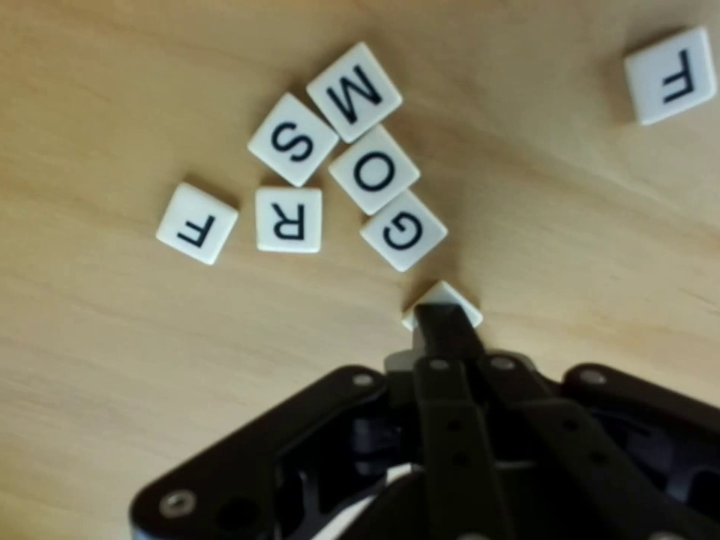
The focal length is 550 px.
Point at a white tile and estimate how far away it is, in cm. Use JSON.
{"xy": [671, 77], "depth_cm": 13.7}
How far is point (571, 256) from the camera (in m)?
0.163
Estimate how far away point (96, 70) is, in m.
0.144
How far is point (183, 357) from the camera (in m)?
0.182
